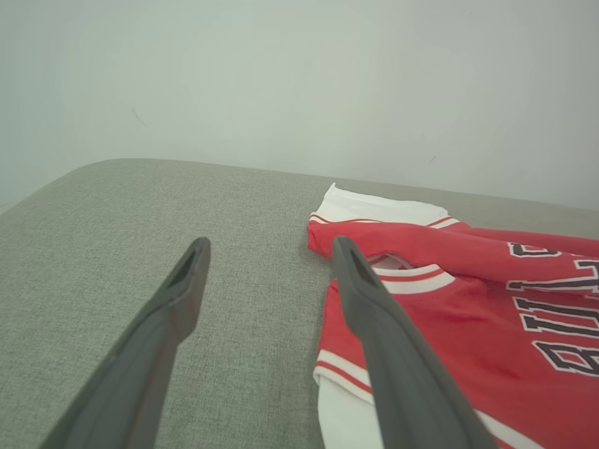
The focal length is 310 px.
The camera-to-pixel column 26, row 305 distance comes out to 194 mm.
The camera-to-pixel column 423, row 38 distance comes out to 531 mm.
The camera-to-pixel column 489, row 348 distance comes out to 194 mm.
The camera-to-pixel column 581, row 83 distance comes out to 567 mm.
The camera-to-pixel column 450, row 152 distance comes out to 623 mm.
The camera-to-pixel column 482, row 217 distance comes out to 393 mm.
